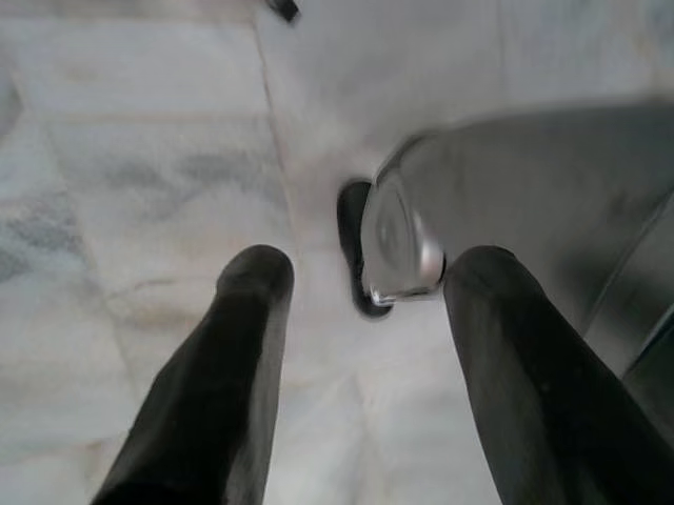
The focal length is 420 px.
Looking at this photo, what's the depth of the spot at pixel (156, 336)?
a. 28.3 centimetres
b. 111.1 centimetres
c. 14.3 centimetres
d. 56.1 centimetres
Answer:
d
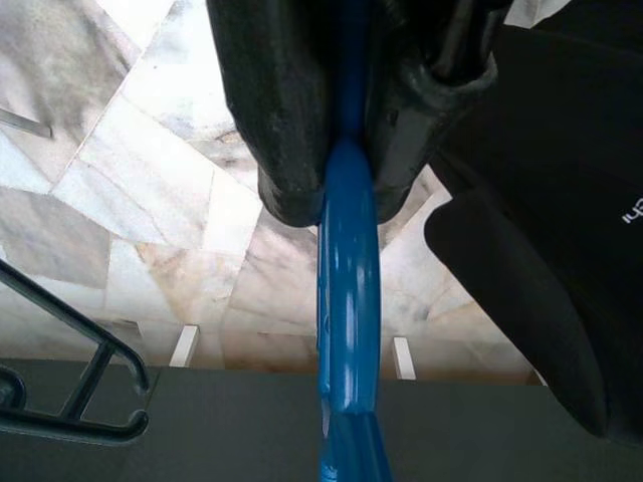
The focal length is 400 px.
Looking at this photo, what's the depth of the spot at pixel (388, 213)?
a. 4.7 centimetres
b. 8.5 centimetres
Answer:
b
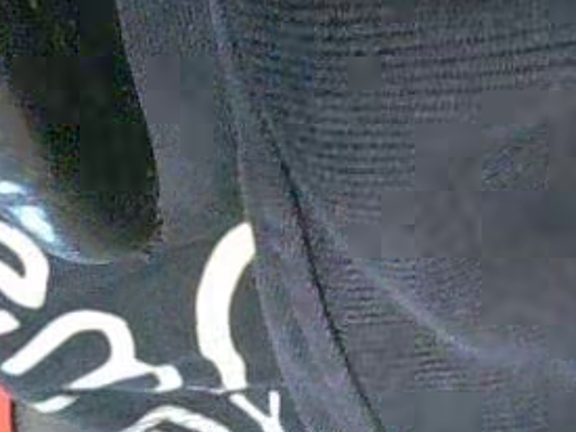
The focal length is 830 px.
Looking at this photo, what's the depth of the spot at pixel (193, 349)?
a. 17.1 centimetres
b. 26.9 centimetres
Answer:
a
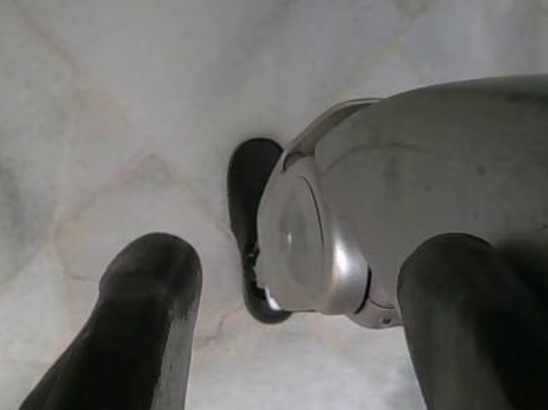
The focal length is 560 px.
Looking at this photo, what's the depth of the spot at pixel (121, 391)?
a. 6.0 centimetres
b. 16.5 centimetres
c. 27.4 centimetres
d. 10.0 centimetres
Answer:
a
